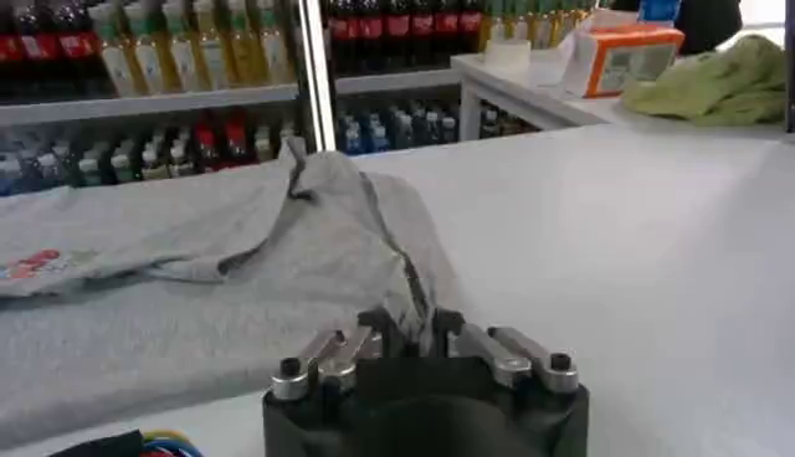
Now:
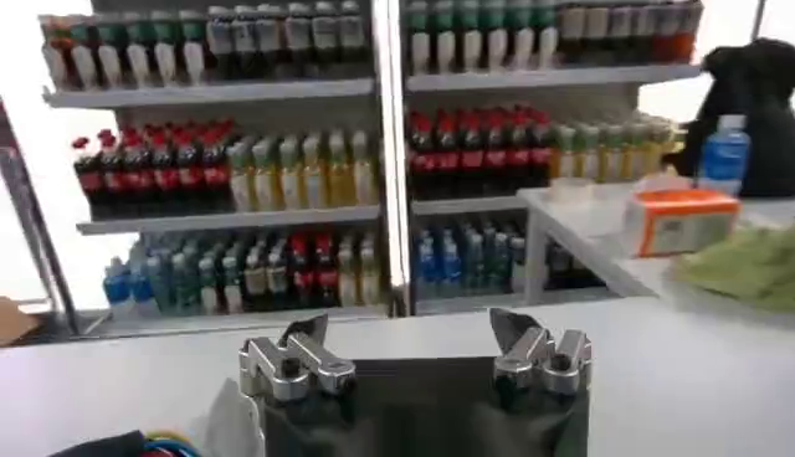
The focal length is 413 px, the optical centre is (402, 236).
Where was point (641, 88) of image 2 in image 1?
out of view
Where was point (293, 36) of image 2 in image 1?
out of view
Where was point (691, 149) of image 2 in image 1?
[622, 7]
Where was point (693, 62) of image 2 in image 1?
out of view
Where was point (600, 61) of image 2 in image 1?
out of view
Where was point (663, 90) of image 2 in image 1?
out of view
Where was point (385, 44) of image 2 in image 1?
out of view
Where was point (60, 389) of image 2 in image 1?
out of view
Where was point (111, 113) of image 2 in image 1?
out of view
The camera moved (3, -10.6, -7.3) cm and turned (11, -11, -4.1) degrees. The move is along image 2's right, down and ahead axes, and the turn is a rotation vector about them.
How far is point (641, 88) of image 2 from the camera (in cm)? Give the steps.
In image 1: out of view, so can't triangulate
Depth ≈ 152.4 cm
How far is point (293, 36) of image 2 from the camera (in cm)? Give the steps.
In image 1: out of view, so can't triangulate
Depth ≈ 112.4 cm
